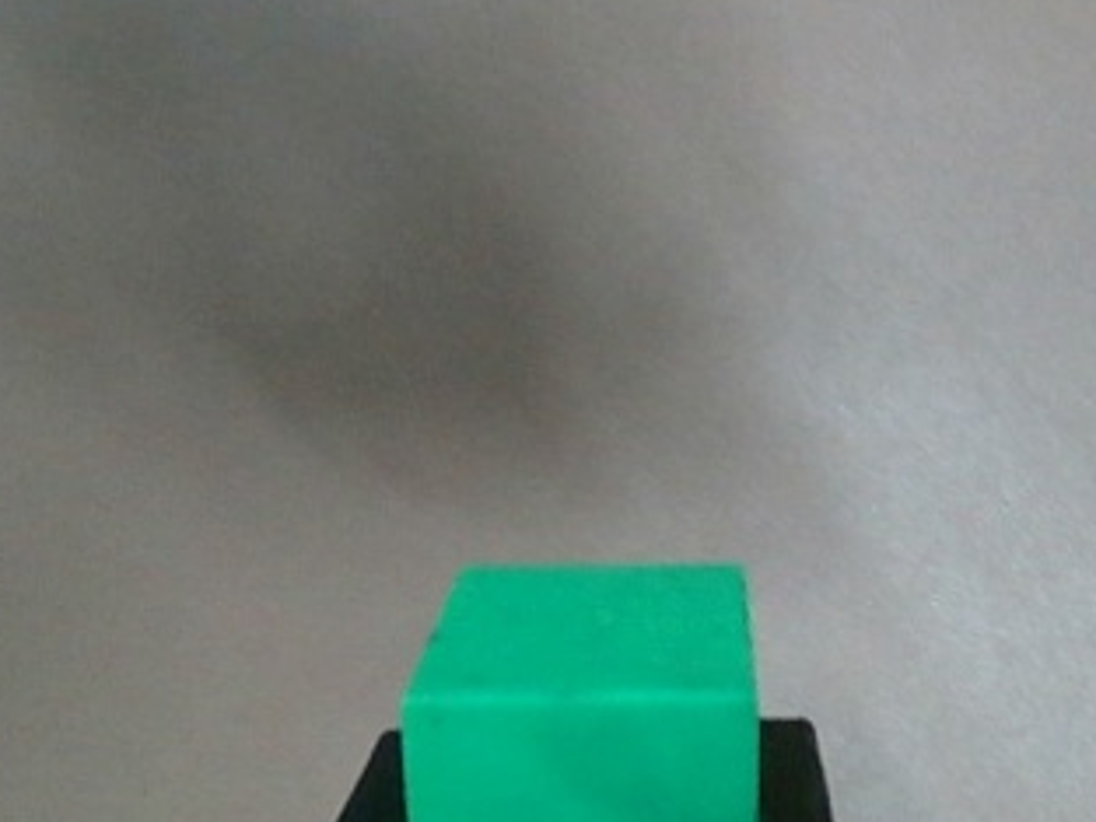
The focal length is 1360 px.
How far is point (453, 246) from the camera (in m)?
0.25
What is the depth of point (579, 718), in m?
0.13
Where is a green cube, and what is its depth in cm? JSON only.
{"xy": [579, 708], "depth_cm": 13.3}
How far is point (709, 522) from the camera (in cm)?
25.0
